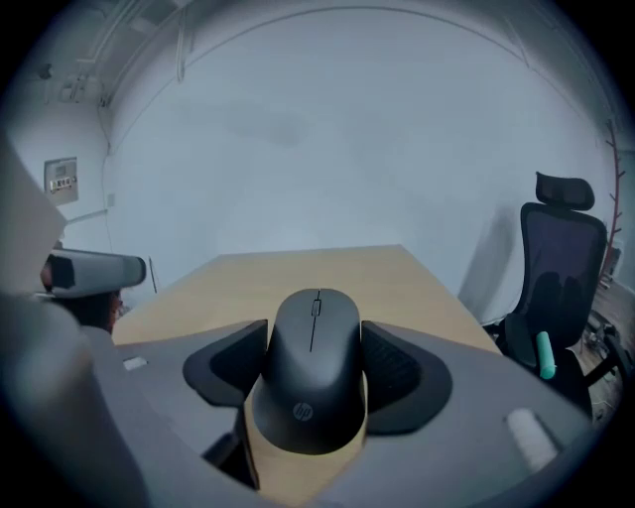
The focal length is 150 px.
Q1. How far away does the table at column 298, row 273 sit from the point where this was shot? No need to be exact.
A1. 51 centimeters

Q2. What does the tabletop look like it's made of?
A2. Light-coloured wood or wood laminate

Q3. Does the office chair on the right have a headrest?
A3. Yes, the chair has a headrest at the top.

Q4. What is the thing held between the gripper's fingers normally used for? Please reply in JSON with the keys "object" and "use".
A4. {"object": "computer mouse", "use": "moving the pointer and clicking on a computer"}

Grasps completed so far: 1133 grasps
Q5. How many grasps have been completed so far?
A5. So far, 1133 grasps have been completed.

